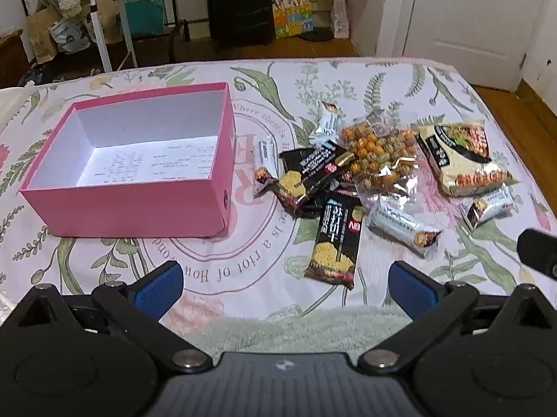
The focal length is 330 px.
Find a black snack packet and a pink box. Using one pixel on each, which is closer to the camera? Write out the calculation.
Black snack packet: at (333, 261), depth ~ 38.0 cm
Pink box: at (141, 163), depth ~ 51.5 cm
Compare the depths: 38.0 < 51.5
Answer: black snack packet
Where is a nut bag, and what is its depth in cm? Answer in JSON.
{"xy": [457, 149], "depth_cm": 46.7}
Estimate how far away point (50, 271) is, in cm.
38.2
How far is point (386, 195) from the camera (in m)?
0.459
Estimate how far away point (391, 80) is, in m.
0.687
